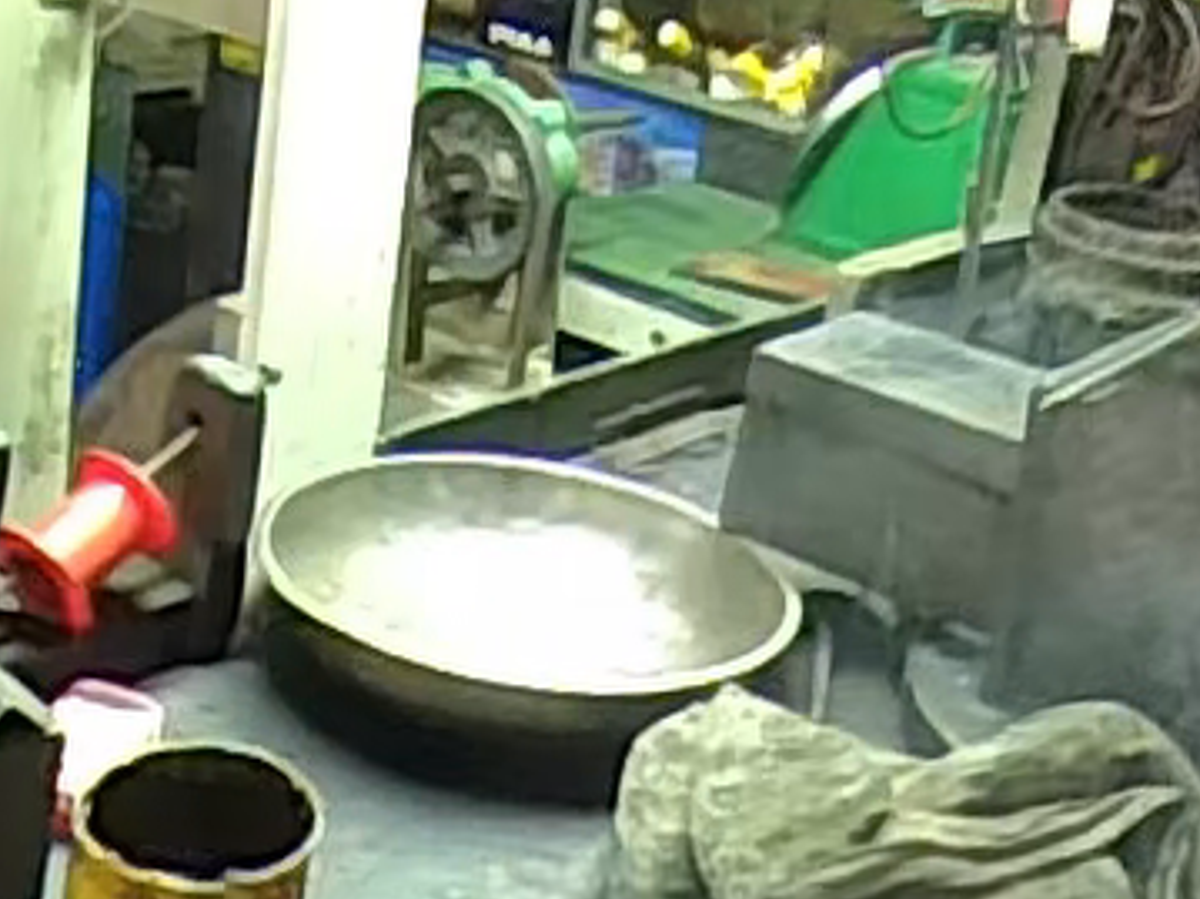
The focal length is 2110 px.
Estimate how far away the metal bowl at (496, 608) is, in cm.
98.2
